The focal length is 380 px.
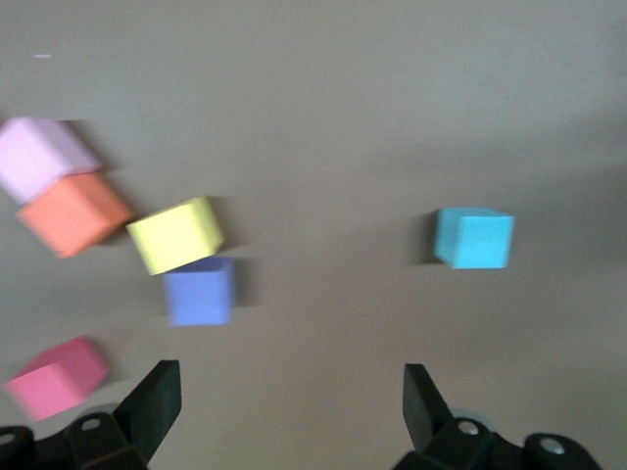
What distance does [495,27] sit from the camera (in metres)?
0.42

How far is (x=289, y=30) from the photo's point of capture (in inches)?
16.03

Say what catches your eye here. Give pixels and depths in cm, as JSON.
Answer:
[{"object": "purple block", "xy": [200, 291], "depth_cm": 41.1}]

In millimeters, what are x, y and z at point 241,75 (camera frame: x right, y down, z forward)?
(-82, -179, 415)

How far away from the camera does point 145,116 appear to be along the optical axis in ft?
1.38

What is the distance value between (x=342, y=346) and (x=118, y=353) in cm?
29.1

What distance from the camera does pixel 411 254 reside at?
48.1 centimetres

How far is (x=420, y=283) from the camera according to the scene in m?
0.49

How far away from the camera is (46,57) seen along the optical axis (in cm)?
39.7

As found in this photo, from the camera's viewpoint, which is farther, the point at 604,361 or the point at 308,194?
the point at 604,361

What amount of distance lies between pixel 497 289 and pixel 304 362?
0.902 ft

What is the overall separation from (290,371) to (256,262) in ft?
0.52

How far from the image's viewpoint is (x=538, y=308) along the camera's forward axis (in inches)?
20.22

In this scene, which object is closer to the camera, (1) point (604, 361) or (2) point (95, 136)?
(2) point (95, 136)

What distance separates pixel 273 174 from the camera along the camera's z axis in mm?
444

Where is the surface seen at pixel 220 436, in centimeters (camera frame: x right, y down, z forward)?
(-13.4, 27.6, 52.7)

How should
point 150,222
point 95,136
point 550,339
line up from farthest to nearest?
point 550,339, point 95,136, point 150,222

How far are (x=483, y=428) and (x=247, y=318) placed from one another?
0.41 meters
